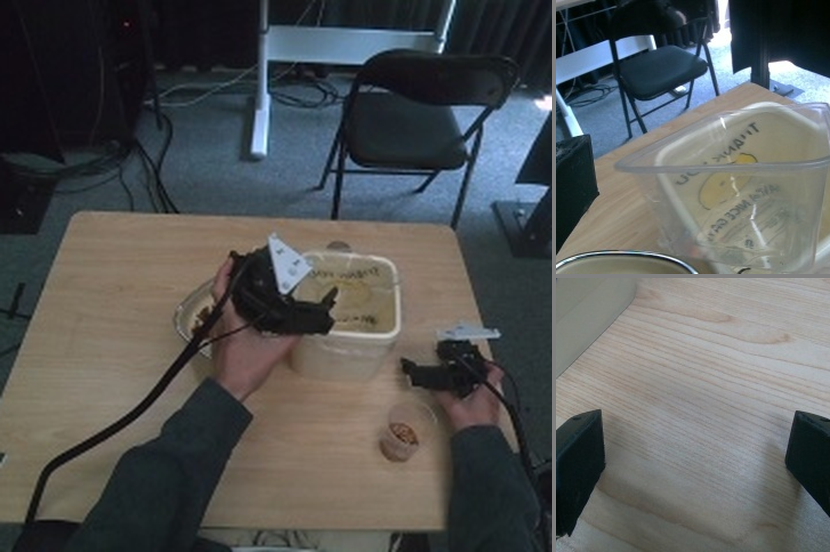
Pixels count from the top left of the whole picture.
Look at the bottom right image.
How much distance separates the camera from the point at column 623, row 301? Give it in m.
0.140 meters.
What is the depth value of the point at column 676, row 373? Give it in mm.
124 millimeters.
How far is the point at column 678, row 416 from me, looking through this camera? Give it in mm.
112 millimeters.
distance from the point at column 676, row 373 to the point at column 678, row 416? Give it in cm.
2.5 centimeters.
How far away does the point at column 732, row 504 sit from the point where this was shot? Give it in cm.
9.6 centimeters.
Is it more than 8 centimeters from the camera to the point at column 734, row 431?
Yes.
